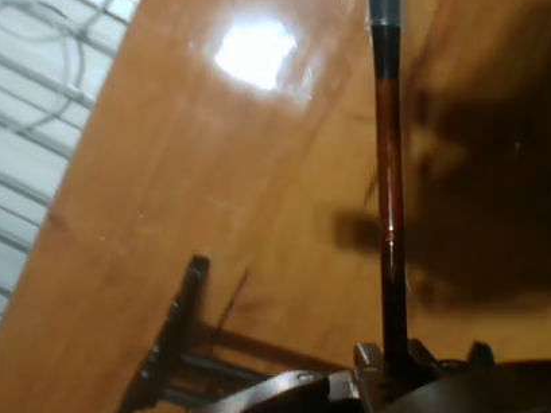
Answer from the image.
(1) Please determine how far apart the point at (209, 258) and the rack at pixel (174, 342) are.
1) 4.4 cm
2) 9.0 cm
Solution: 2
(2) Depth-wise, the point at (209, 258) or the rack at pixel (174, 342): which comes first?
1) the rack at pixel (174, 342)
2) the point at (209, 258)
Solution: 1
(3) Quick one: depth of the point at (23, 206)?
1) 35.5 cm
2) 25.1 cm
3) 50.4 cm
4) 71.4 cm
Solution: 3
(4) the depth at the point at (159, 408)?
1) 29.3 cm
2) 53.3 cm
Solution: 2
